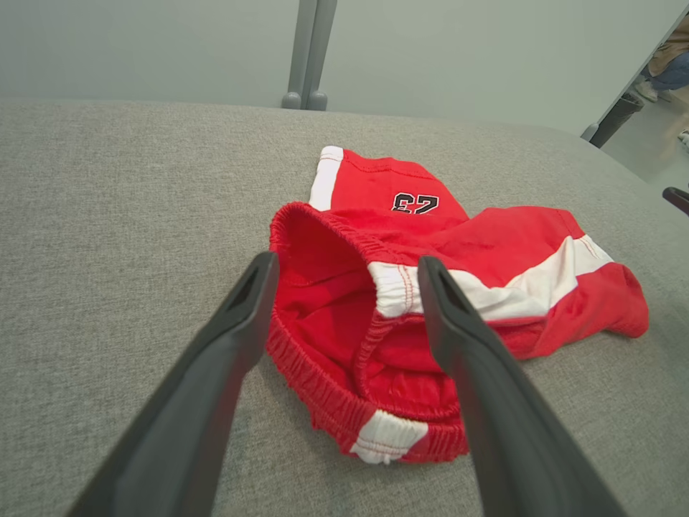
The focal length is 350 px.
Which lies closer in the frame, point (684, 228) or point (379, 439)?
point (379, 439)

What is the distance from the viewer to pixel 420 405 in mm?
163

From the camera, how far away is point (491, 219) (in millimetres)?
243

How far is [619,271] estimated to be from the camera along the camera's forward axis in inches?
11.09

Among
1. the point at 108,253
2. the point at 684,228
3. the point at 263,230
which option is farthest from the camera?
the point at 684,228

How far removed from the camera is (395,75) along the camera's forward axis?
71.0 cm

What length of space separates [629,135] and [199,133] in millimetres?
2412

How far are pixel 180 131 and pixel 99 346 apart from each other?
197 millimetres

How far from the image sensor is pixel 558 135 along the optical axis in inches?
21.64

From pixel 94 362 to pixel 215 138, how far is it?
201 millimetres

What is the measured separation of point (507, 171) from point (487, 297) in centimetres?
28.1

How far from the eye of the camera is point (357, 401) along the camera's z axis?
135mm

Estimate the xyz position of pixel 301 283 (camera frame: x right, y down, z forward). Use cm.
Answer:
(-2.3, 1.3, 18.6)

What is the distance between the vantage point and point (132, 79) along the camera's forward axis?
54.1cm

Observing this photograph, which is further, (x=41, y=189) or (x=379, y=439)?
(x=41, y=189)

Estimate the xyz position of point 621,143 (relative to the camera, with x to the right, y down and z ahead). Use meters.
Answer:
(1.431, -0.596, 1.771)

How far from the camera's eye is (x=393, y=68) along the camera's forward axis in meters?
0.70

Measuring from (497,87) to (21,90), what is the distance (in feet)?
3.06

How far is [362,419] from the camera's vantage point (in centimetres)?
13.5

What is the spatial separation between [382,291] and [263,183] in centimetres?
16.1

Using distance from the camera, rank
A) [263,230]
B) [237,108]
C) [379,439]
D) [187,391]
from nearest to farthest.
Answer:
[187,391], [379,439], [263,230], [237,108]

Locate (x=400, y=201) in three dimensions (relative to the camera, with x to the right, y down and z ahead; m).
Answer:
(0.044, -0.045, 0.272)
